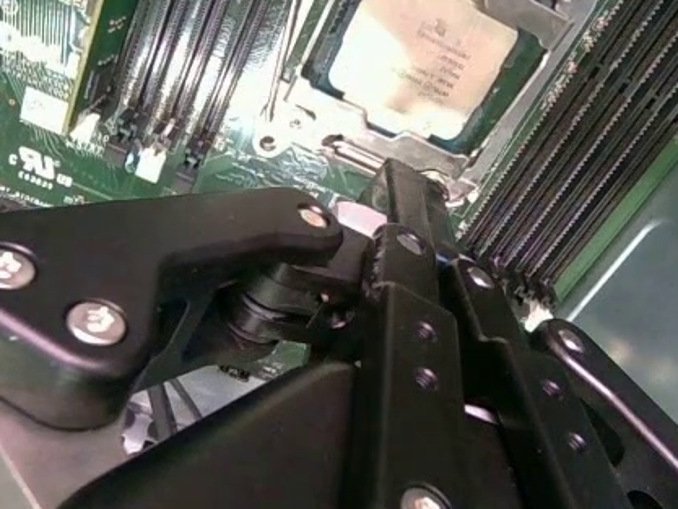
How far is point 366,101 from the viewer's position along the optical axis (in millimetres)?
188

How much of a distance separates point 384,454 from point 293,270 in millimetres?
44

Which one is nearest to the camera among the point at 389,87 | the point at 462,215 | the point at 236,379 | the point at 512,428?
the point at 512,428

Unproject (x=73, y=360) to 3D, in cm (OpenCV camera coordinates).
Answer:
(-2.7, 1.1, 6.6)

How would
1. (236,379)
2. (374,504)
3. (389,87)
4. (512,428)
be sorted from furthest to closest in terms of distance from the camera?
(236,379) > (389,87) > (512,428) > (374,504)

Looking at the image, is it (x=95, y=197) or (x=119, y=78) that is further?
(x=95, y=197)

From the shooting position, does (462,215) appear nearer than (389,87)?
No

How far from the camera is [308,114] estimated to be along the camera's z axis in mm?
193

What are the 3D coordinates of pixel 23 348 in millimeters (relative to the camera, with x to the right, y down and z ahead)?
(-32, 9, 66)

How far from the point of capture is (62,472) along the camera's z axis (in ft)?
0.218

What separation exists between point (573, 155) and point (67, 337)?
17.3cm

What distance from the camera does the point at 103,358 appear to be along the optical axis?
68mm

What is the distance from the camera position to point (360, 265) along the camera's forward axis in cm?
11.8

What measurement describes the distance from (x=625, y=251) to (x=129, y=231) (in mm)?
178

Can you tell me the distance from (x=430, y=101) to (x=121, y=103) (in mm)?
92

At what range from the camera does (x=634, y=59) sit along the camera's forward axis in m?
0.184

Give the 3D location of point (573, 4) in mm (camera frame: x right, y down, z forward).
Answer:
(66, -70, 176)

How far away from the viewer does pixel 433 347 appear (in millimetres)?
90

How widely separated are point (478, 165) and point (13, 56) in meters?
0.145

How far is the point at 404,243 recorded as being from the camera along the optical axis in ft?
0.399

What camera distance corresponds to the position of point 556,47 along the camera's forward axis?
18.3cm

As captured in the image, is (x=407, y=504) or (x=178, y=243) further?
(x=178, y=243)

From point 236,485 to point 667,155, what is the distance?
0.186 m
